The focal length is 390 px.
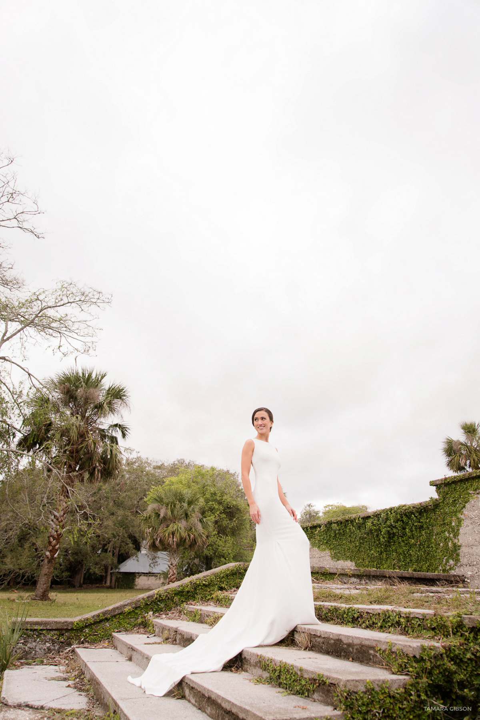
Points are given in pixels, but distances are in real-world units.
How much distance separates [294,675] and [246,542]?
106 ft

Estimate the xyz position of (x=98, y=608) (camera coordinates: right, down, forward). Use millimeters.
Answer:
(-4522, 7925, 12492)

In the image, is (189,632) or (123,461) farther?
(123,461)

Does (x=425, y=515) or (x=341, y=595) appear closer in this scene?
(x=341, y=595)

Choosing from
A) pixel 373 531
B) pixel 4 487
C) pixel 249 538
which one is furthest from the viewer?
pixel 249 538

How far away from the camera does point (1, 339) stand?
9367mm

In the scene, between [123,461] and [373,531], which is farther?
[123,461]

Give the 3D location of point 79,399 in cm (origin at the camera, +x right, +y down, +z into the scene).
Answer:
(-675, 165, 1638)

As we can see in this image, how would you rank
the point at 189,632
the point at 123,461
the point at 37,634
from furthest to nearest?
the point at 123,461
the point at 37,634
the point at 189,632

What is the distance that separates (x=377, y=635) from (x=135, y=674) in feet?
8.68

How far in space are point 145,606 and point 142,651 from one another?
224cm

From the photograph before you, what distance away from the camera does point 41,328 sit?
10.1m

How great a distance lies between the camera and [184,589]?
6.57 m

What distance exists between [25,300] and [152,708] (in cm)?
929

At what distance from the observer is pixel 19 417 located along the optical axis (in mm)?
9070

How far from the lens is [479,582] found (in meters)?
8.40

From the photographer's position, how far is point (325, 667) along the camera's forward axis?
7.97ft

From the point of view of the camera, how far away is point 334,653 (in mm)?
2840

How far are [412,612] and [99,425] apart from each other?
643 inches

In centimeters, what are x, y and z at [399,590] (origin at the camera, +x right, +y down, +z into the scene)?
(175, 251, 427)

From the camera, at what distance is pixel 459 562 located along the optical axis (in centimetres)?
878

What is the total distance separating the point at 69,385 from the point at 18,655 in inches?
485

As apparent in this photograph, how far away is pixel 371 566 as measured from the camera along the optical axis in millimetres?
11273
